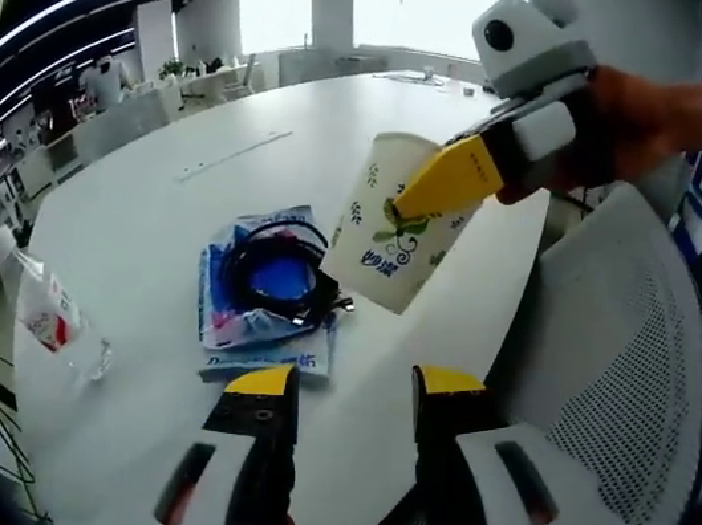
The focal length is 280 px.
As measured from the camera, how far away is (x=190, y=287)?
279 mm

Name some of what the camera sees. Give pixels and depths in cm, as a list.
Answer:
- thin strip [232,153]: 53.9 cm
- white table [162,235]: 34.2 cm

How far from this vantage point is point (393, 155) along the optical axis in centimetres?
12.5

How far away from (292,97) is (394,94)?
0.410 m

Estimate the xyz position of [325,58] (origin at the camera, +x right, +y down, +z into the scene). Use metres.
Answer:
(-0.224, -1.706, 1.898)

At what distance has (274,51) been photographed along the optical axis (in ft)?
9.982

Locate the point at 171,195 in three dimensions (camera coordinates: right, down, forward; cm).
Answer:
(-32.6, -11.6, 42.1)

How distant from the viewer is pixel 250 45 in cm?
330.4

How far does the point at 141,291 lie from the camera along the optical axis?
0.882 ft

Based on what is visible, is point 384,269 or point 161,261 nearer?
point 384,269

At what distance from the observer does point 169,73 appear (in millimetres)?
2276

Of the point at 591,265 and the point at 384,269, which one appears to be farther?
the point at 591,265

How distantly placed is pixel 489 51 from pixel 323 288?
0.234 m

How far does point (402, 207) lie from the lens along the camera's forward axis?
0.392 feet

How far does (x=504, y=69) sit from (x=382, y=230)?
5.53 inches

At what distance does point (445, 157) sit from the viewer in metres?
0.107

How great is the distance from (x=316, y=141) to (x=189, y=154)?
0.319 meters

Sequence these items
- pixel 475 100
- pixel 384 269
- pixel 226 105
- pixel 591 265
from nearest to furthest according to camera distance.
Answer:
1. pixel 384 269
2. pixel 591 265
3. pixel 226 105
4. pixel 475 100
